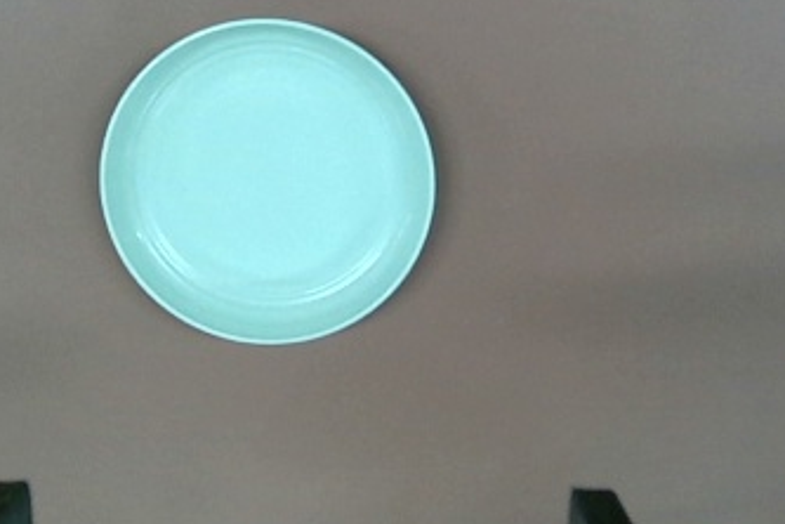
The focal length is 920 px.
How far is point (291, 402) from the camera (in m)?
0.60
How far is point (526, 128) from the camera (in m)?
0.56
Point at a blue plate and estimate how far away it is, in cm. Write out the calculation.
Location: (265, 154)
Opposite edges: (102, 181), (432, 181)
Size in the image = 432 - 102 = 330 px
Physical size ~ 19.7 cm
Distance from the camera = focal length * physical size / size in the image = 920 * 19.7 / 330 = 54.9 cm
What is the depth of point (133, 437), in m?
0.60
